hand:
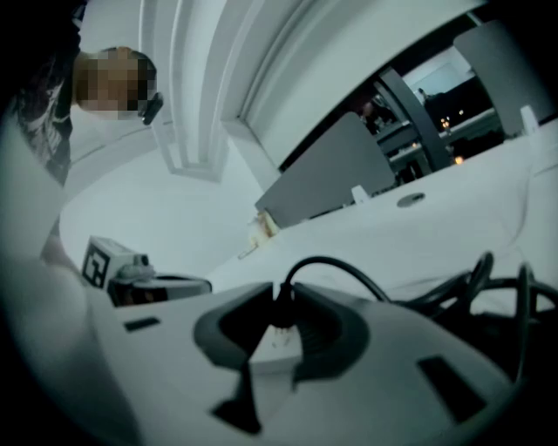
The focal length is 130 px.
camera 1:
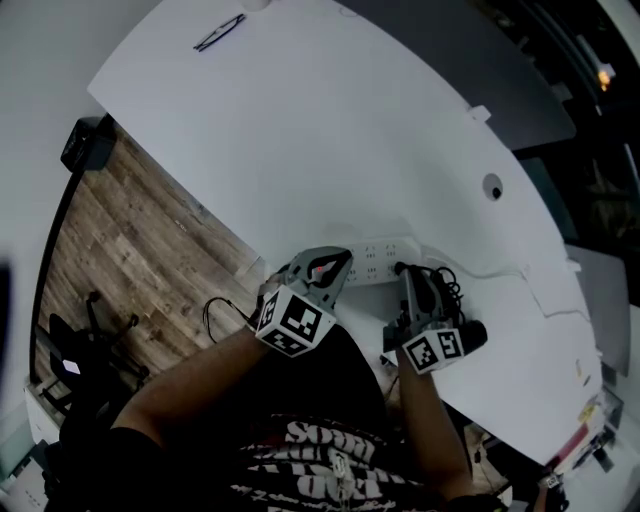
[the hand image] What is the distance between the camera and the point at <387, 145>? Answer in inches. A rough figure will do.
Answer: 19 inches
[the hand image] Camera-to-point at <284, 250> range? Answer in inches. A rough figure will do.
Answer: 17 inches
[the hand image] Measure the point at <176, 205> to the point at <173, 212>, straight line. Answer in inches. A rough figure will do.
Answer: 3 inches
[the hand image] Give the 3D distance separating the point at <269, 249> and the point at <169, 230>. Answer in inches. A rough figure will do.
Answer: 51 inches
